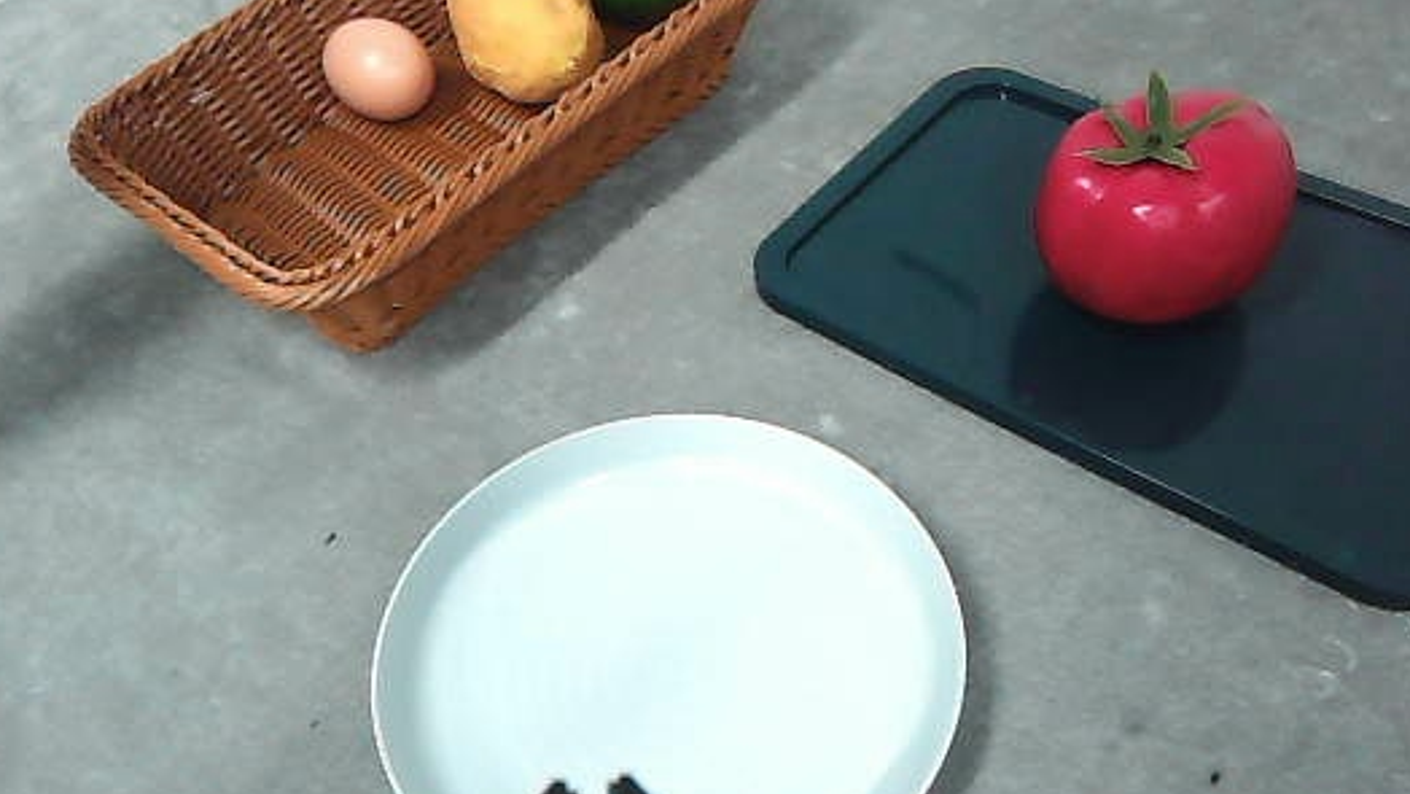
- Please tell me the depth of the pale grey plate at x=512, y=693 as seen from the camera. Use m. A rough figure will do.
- Estimated at 0.39 m.
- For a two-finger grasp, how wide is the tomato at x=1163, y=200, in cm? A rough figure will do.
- The tomato at x=1163, y=200: about 8 cm.
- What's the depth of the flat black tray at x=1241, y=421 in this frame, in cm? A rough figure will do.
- Roughly 41 cm.
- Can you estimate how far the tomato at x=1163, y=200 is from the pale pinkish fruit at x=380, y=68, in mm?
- Somewhere around 338 mm.
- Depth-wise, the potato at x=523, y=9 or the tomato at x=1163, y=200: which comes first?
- Looks like the tomato.
